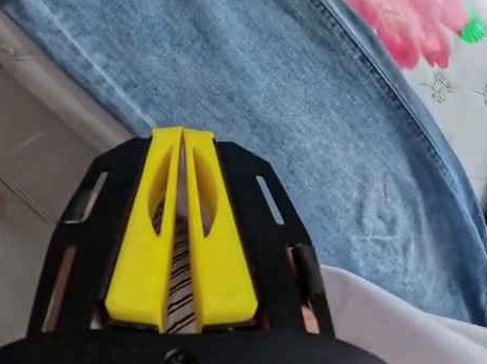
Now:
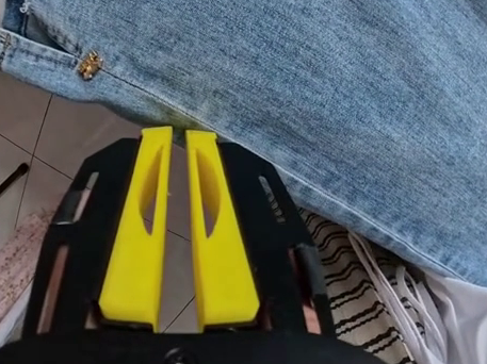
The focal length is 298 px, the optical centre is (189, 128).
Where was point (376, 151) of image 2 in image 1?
[134, 101]
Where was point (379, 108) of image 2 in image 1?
[141, 71]
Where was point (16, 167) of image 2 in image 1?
out of view
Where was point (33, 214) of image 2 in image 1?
out of view
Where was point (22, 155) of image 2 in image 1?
out of view
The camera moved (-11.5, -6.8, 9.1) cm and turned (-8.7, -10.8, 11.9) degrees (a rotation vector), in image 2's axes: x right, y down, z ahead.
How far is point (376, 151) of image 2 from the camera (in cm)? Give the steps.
Match in image 1: (134, 101)
Lens distortion: too large to triangulate
Depth by eye ≈ 15.2 cm
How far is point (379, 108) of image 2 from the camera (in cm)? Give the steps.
Match in image 1: (141, 71)
Lens distortion: too large to triangulate
Depth by eye ≈ 14.8 cm
